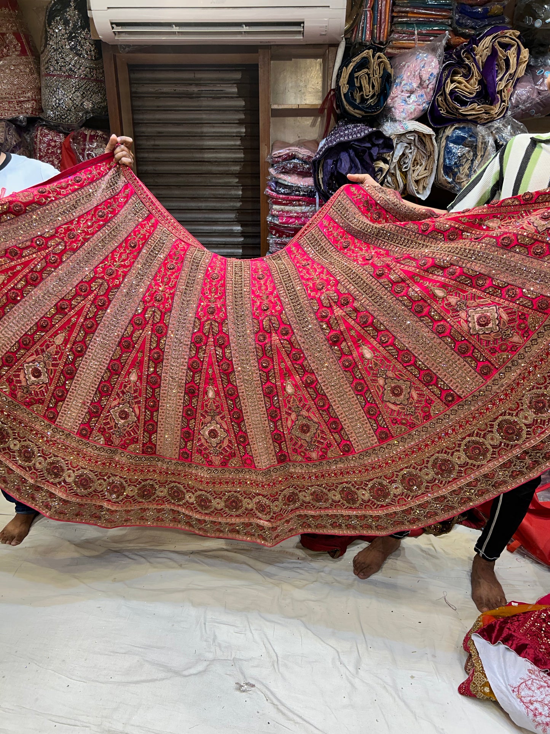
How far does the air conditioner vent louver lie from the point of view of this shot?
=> 1.88m
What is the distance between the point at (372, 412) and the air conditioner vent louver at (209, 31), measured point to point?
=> 1.49m
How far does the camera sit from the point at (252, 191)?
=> 2.31m
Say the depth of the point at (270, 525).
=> 1.35m
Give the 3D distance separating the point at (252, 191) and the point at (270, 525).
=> 1.51m
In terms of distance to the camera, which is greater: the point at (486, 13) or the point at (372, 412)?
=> the point at (486, 13)
